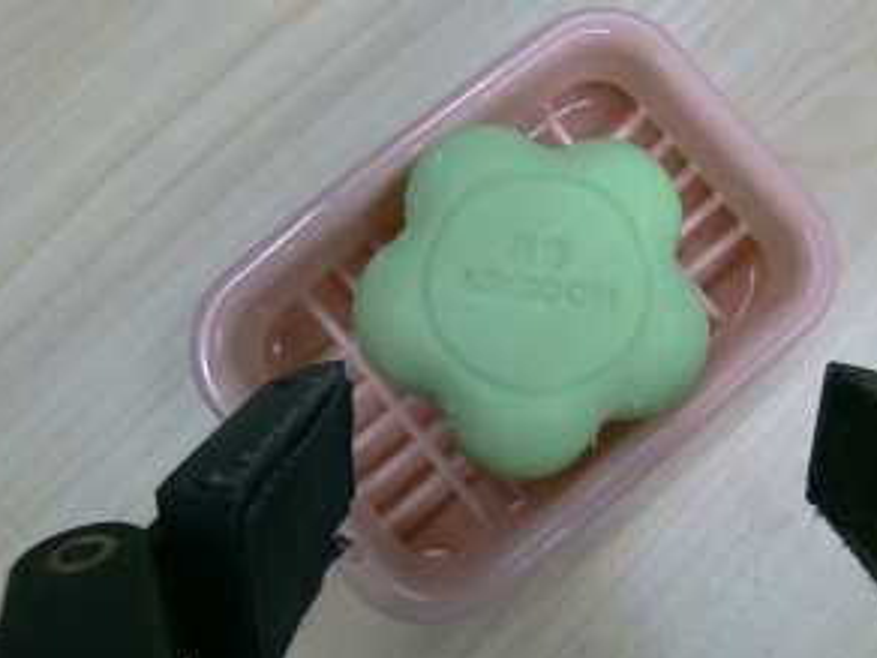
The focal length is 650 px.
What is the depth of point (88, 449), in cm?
15.8
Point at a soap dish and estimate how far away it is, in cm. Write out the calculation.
Position in the image: (776, 226)
Edge pixels: (378, 147), (648, 474)
Size in the image = sqrt((648 - 378)^2 + (474 - 147)^2) = 424 px
Real size ≈ 8.8 cm
Distance from the camera = focal length * real size / size in the image = 650 * 8.8 / 424 = 13.5 cm
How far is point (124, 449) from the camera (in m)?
0.158
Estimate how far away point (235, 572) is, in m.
0.066
